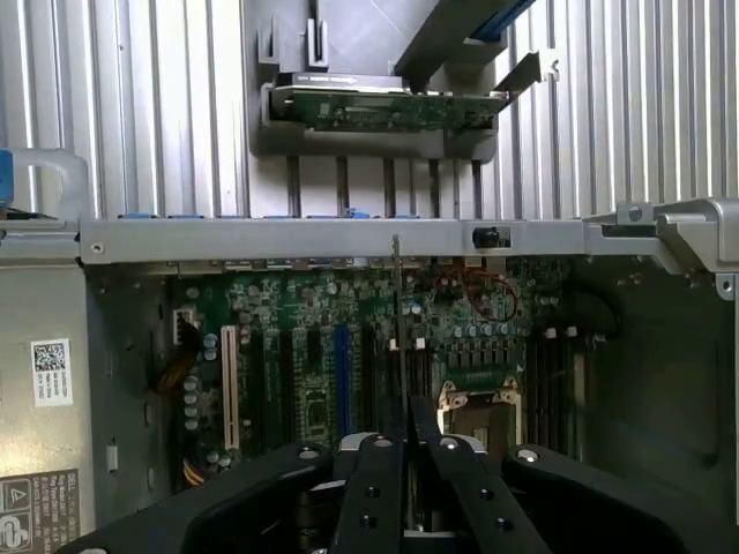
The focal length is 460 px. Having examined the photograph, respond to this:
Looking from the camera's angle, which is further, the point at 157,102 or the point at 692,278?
the point at 157,102

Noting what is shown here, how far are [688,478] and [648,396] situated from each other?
0.056 meters

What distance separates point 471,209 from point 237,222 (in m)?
0.264

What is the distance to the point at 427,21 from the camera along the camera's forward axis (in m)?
0.297

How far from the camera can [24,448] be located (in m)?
0.174

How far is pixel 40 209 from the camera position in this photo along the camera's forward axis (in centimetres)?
32.1

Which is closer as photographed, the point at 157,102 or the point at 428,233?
the point at 428,233

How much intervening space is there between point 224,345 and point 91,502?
14.5 centimetres

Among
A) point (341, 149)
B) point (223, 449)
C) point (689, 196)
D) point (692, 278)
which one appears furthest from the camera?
point (689, 196)

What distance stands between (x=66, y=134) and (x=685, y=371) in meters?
0.458

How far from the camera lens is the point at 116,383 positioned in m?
0.215

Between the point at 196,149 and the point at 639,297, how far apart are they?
34.8 cm

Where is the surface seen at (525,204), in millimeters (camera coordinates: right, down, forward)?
(144, -71, 416)

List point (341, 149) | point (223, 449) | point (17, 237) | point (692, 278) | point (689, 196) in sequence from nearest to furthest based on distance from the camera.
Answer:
point (17, 237)
point (692, 278)
point (223, 449)
point (341, 149)
point (689, 196)

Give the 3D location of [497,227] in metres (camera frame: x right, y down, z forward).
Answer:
(0.061, -0.026, 0.217)

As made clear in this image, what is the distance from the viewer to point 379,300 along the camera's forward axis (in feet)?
1.185

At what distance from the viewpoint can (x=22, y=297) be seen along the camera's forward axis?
17.1 centimetres

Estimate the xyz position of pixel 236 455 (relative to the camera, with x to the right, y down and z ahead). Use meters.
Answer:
(-0.099, 0.129, 0.337)

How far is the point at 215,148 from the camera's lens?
34.9cm

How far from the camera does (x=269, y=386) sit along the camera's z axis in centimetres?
34.1

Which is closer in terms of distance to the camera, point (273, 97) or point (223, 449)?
point (273, 97)

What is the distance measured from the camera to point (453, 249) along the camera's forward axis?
0.692 feet

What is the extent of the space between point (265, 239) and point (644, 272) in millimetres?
275
